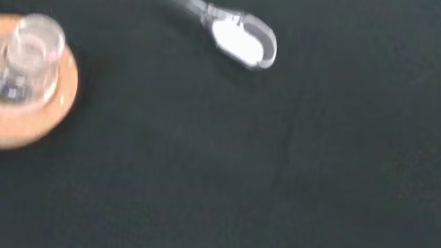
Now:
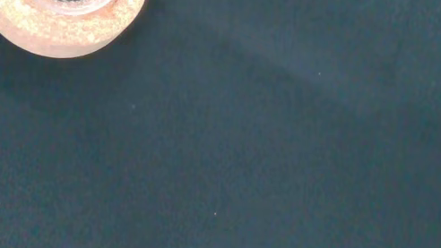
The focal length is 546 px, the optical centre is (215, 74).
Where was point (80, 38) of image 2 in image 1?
[19, 130]
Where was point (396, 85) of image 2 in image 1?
[288, 161]
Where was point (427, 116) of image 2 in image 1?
[315, 186]
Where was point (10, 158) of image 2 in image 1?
out of view
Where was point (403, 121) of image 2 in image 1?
[295, 190]
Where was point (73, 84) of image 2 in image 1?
[15, 167]
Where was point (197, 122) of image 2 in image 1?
[118, 195]
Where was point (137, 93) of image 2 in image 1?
[68, 173]
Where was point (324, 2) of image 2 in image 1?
[226, 94]
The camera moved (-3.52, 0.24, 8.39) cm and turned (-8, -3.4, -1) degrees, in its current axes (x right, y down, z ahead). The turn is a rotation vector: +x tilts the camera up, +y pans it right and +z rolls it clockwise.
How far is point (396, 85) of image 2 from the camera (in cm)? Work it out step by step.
Same point in image 1: (288, 161)
Lens distortion: small
Corrected for the turn = (288, 161) rotated by (8, 3.4, 1) degrees = (319, 86)
Shift in x = 319 - 396 = -77 px
Pixels from centre = 319 - 215 = 104 px
Depth = (focal length * move right - pixels from centre * move ahead) / shift = (546 * (-3.52) - 104 * 8.39) / (-77) = (-1921.92 - 872.56) / (-77) = -2794.48 / (-77) = 36.3 cm
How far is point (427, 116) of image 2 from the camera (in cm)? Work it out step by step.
Same point in image 1: (315, 186)
Lens distortion: small
Corrected for the turn = (315, 186) rotated by (8, 3.4, 1) degrees = (345, 111)
Shift in x = 345 - 427 = -82 px
Pixels from centre = 345 - 215 = 130 px
Depth = (focal length * move right - pixels from centre * move ahead) / shift = (546 * (-3.52) - 130 * 8.39) / (-82) = (-1921.92 - 1090.7) / (-82) = -3012.62 / (-82) = 36.7 cm
